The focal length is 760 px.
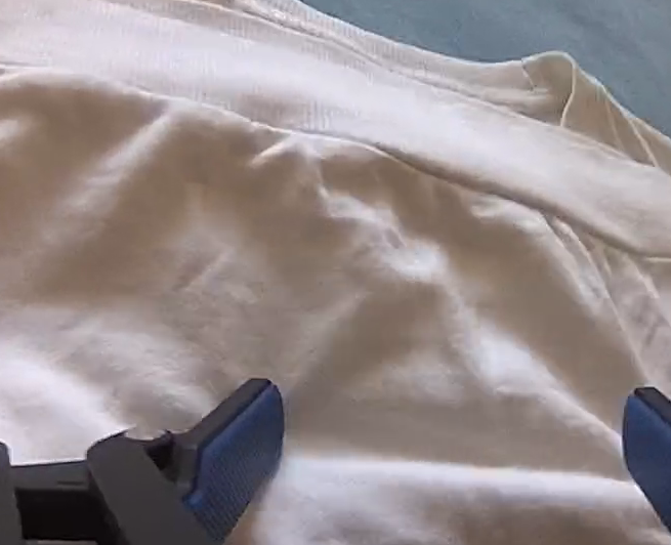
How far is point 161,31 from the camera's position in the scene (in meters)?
0.211

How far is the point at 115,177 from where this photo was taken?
17.1 cm

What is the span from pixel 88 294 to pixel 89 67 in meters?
0.063

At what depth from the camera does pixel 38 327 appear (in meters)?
0.153

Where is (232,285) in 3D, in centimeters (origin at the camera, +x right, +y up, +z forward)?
(-2.4, -0.3, 17.6)

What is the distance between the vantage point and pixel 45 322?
0.507 feet

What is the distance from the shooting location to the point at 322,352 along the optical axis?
173mm

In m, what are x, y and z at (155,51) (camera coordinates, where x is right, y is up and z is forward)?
(-0.052, 0.060, 0.203)

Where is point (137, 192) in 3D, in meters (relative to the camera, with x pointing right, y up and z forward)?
(-0.046, 0.018, 0.173)

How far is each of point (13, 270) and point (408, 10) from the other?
0.221 meters

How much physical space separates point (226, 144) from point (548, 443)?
111mm

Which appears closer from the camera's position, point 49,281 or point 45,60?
point 49,281

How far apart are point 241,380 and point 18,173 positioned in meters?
0.067

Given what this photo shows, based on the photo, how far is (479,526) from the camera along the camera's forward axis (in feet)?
0.554

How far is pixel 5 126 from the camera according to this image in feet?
0.525

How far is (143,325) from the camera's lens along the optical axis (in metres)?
0.166

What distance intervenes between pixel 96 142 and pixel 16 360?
0.180 feet

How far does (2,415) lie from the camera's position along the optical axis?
0.138m

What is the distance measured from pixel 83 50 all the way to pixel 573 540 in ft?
0.585

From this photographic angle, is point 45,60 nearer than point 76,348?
No

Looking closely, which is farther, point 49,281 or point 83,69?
point 83,69
